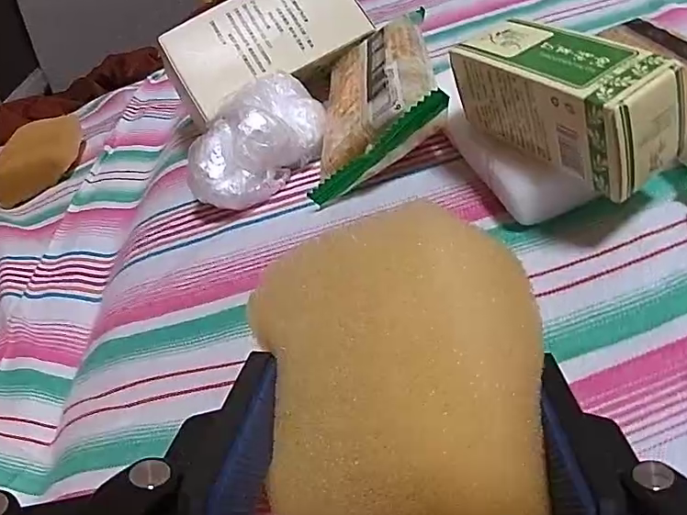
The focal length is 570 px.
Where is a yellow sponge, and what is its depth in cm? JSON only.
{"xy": [403, 392], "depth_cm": 9.2}
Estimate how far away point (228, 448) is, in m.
0.08
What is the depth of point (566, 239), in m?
0.16
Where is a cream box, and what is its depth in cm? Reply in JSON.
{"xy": [265, 34], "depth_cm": 25.5}
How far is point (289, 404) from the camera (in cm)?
10.1
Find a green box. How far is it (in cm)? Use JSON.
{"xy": [559, 107], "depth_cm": 14.2}
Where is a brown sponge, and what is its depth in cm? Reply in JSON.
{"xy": [36, 158], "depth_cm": 32.7}
